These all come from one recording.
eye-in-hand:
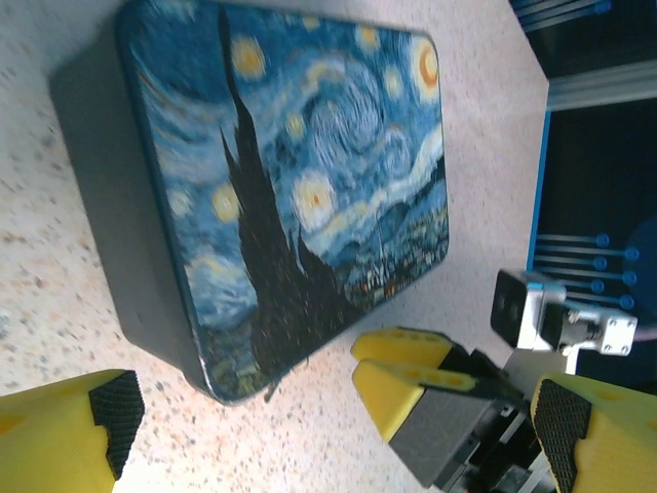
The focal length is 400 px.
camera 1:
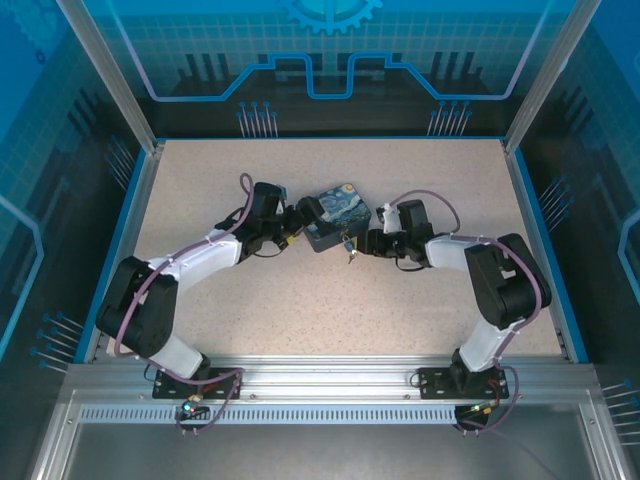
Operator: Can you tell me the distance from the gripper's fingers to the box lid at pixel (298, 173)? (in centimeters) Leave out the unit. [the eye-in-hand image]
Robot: 8.3
